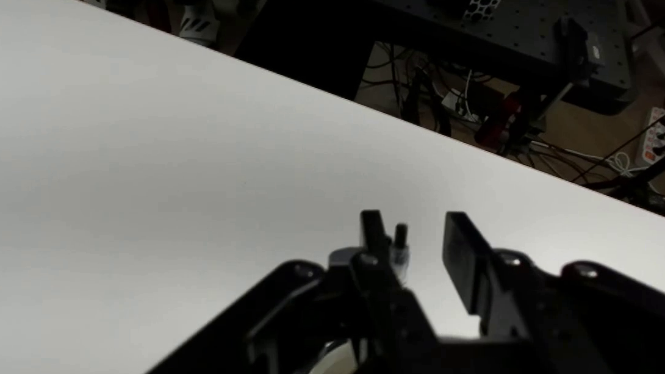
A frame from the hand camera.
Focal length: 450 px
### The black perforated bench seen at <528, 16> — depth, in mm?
501

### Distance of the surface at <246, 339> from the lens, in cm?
9.4

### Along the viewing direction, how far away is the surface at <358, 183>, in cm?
39.6

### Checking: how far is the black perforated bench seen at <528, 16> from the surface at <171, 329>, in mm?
479

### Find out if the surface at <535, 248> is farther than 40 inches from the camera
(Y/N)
N

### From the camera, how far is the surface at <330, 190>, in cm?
38.7

